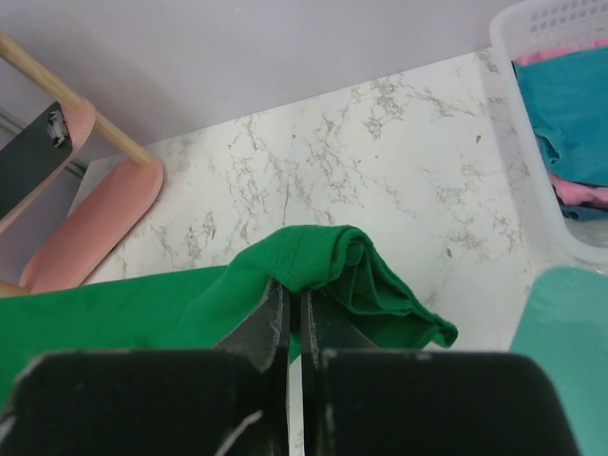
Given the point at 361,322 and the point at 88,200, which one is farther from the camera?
the point at 88,200

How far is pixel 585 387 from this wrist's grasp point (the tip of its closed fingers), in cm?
35.3

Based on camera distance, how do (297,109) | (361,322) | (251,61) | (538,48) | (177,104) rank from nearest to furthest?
1. (361,322)
2. (538,48)
3. (251,61)
4. (297,109)
5. (177,104)

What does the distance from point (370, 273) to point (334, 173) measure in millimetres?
460

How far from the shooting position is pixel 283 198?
1.992 ft

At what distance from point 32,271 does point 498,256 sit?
0.863 meters

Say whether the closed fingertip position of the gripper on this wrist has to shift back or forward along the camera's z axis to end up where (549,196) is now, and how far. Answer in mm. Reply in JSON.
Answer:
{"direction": "forward", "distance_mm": 185}

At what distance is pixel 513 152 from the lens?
18.82 inches

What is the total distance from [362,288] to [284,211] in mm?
459

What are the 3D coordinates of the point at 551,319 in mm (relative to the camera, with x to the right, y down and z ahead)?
(257, 93, 378)

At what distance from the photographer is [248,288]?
0.487 ft

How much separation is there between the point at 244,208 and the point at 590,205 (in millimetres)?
469

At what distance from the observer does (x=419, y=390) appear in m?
0.031

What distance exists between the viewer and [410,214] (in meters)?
0.500

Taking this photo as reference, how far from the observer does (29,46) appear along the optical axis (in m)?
0.643

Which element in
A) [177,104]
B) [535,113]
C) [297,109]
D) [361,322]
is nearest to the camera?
[361,322]

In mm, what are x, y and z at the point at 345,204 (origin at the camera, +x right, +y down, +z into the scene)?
(64, -36, 550)

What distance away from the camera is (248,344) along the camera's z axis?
3.14 inches

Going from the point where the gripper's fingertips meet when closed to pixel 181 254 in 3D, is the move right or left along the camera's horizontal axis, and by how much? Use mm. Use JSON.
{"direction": "left", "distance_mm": 208}

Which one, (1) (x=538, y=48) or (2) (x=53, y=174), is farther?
(2) (x=53, y=174)

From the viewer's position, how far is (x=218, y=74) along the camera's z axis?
0.667 meters

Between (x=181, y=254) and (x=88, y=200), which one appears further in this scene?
(x=88, y=200)

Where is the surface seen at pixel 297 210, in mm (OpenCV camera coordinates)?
(-7, -29, 583)

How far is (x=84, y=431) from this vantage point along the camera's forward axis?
3.0cm

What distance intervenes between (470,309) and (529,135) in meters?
0.194

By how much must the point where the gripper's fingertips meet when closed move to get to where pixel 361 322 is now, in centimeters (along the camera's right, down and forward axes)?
(2.6, 1.7, 0.2)

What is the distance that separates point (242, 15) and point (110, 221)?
1.500 ft
